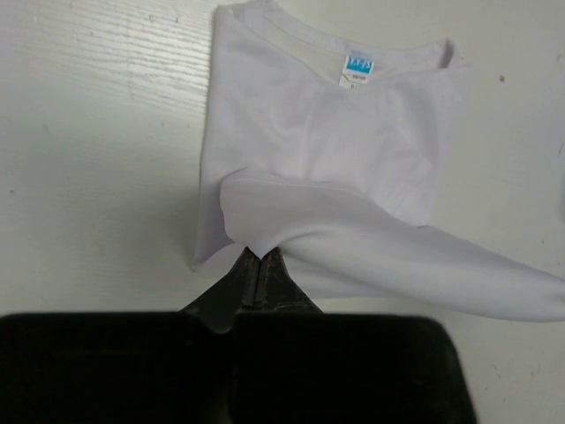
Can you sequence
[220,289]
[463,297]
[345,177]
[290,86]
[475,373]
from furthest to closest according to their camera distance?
1. [475,373]
2. [345,177]
3. [290,86]
4. [463,297]
5. [220,289]

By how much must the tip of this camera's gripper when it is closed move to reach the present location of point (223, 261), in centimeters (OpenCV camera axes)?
(-4.1, 2.5, 16.0)

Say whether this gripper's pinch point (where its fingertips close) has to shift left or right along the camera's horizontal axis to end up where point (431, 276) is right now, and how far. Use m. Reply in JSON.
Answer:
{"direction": "right", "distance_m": 0.085}

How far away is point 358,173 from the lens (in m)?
0.325

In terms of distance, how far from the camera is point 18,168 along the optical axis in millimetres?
244

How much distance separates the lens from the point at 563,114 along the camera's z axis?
0.379 m

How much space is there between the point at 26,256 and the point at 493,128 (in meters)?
0.443

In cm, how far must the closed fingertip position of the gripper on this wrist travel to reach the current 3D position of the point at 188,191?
15.4

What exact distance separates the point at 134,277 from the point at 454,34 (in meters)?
0.357

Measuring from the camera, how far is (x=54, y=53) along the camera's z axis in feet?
0.760

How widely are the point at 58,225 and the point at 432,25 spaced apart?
0.355 metres

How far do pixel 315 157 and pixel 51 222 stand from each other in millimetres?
218

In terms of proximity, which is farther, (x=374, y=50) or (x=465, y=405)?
(x=374, y=50)

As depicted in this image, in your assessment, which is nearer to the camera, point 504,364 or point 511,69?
point 511,69

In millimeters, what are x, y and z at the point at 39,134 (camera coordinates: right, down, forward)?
(-167, -57, 242)

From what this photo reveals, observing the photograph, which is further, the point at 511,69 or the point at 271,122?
the point at 511,69

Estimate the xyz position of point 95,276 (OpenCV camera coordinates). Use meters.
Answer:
(-0.147, 0.049, 0.280)

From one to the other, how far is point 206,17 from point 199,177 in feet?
0.392

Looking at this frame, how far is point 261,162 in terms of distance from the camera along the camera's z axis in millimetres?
294

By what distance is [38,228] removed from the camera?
0.848ft

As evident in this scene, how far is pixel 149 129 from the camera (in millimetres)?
262

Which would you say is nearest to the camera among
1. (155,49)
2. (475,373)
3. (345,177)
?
(155,49)

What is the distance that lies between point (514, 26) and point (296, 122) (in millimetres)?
238

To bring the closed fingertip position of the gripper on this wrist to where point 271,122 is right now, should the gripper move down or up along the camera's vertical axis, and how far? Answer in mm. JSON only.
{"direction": "up", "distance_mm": 94}

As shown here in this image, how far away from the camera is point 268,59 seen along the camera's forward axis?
27.3cm

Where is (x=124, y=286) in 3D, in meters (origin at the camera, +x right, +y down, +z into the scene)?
(-0.127, 0.060, 0.290)

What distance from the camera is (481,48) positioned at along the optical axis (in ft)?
1.068
